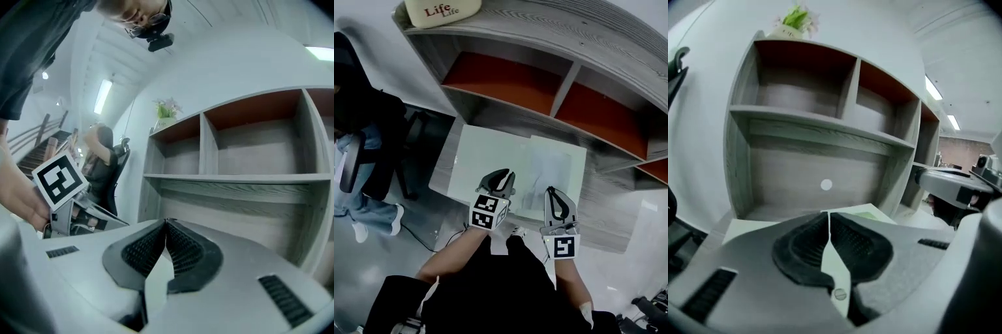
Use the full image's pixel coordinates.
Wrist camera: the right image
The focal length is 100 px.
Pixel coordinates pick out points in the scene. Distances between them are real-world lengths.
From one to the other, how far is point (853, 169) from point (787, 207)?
13.11 inches

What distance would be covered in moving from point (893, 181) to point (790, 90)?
0.576m

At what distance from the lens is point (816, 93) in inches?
11.96

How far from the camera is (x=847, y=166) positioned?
41.2 centimetres

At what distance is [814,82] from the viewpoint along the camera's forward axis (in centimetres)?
28.9

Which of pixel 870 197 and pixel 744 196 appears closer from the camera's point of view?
pixel 744 196

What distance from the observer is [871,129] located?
254 millimetres

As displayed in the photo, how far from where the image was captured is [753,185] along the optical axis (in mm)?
314

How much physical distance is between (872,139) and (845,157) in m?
0.137

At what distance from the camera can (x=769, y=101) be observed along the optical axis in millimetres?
263

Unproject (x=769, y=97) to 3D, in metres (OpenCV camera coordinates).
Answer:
(-0.227, -0.246, 0.257)

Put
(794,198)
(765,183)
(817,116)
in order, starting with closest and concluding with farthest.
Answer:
(817,116) < (765,183) < (794,198)

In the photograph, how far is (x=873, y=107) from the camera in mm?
382

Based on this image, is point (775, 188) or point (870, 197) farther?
point (870, 197)

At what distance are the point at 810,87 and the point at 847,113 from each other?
192 mm

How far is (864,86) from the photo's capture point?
0.335 metres

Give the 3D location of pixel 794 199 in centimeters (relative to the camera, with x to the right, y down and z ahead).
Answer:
(-16.9, 13.9, 38.1)
